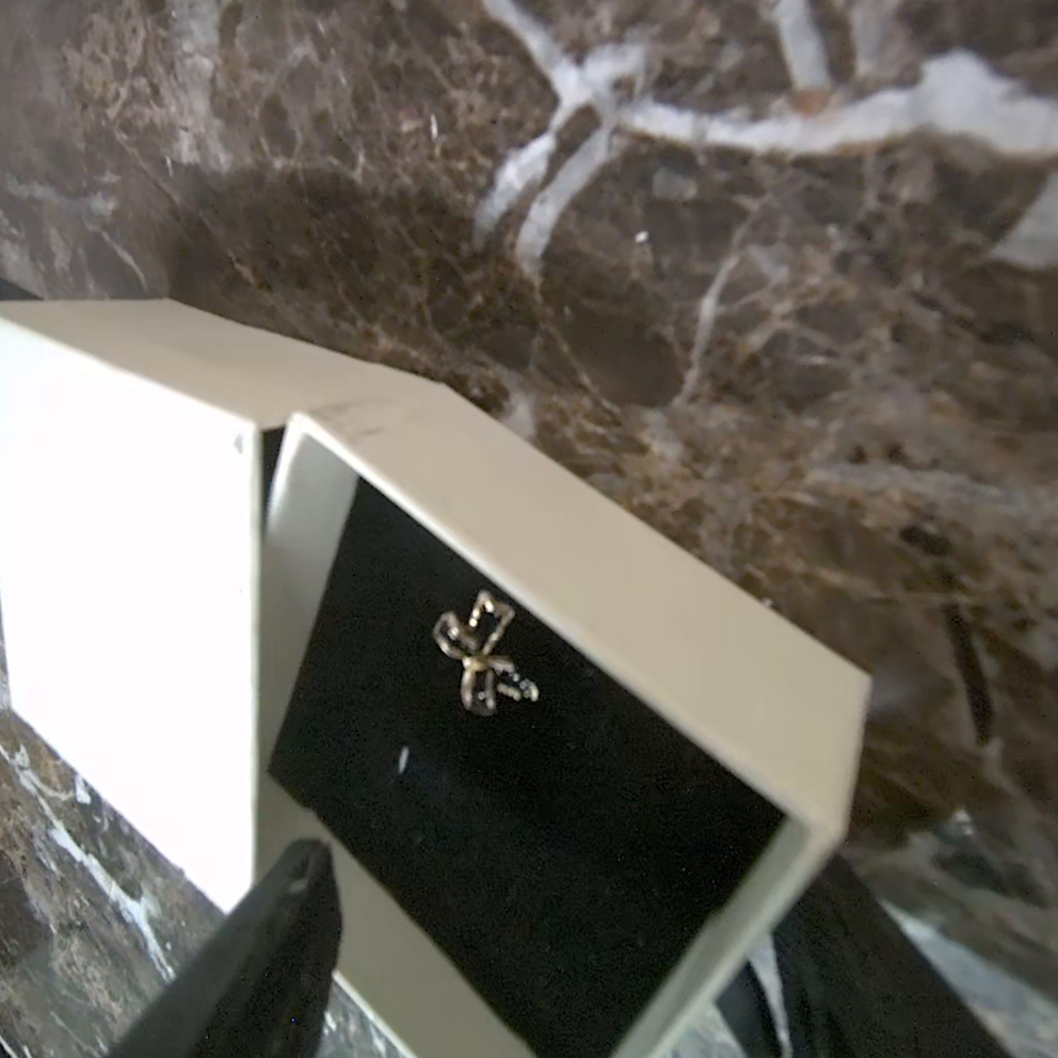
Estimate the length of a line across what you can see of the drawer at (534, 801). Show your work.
Physical span ≈ 7.4 cm
Edge pixels: (261, 614), (750, 950)
Span in pixels = √((750 − 261)² + (950 − 614)²) = 593 px
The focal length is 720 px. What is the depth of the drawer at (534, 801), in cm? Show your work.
Distance = focal length × physical span ÷ span in pixels = 720 × 7.4 ÷ 593 = 9.0 cm
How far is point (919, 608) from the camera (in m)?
0.09
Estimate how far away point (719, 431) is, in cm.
9.8
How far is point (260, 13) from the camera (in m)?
0.13
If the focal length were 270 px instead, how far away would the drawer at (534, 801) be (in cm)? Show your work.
Distance = focal length × physical span ÷ span in pixels = 270 × 7.4 ÷ 593 = 3.4 cm
